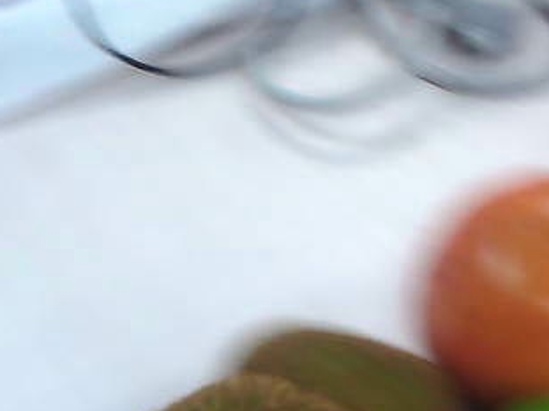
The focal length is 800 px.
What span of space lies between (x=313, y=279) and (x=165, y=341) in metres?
0.06

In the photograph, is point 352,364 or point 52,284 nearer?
point 352,364

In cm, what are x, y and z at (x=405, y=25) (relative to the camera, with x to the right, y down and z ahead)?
(6.4, -8.7, 40.7)

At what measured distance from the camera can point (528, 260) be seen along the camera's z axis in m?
0.21

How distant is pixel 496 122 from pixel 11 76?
0.706ft

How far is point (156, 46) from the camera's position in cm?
37.1

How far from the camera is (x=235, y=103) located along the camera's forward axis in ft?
1.22

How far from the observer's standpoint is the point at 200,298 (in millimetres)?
291

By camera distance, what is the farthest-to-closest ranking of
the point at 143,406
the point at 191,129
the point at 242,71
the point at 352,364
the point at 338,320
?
the point at 242,71, the point at 191,129, the point at 338,320, the point at 143,406, the point at 352,364

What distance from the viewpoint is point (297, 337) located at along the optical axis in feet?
0.72

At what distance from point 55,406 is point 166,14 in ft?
0.63

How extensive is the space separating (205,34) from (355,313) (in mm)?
174

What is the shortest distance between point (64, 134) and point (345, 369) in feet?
0.66

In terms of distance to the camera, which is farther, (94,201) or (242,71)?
(242,71)

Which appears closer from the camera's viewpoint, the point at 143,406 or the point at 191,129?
the point at 143,406

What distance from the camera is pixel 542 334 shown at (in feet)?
0.67

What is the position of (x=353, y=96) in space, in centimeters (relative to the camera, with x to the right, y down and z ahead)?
(3.6, -4.9, 37.3)

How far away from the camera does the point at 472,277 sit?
21.8 centimetres

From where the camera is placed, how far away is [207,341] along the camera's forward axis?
0.28 m

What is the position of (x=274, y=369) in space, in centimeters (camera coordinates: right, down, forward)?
(0.0, 4.4, 21.2)

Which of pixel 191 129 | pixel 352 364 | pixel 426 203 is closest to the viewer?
pixel 352 364

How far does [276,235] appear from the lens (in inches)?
12.33
